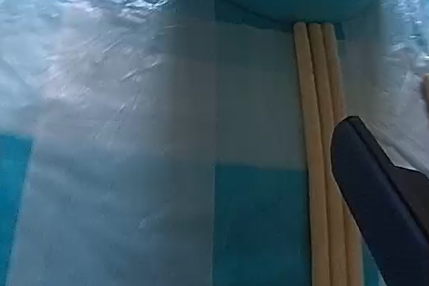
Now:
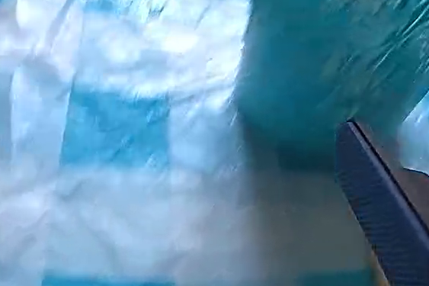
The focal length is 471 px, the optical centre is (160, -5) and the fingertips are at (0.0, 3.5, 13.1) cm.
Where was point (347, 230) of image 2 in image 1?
[286, 111]
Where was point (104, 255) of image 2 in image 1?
out of view
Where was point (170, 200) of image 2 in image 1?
[57, 32]
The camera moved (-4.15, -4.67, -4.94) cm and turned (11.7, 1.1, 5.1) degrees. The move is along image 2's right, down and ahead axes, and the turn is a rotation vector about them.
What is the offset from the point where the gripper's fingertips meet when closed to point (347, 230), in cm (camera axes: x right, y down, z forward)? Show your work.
In image 1: (286, 111)
Lens distortion: too large to triangulate
Estimated depth ≈ 19.4 cm
Right of the camera ≈ 9.0 cm
Down from the camera ≈ 11.4 cm
Offset = (right, down, depth) - fingertips = (9.0, 11.4, 19.4) - (0.0, 3.5, 13.1) = (9.0, 7.9, 6.3) cm
Between the fingers? no
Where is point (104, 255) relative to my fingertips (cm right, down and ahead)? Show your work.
In image 1: out of view, so can't triangulate
Estimated depth ≈ 17.8 cm
Right of the camera ≈ -2.4 cm
Down from the camera ≈ 11.1 cm
Offset = (right, down, depth) - fingertips = (-2.4, 11.1, 17.8) - (0.0, 3.5, 13.1) = (-2.4, 7.6, 4.7) cm
Between the fingers? no
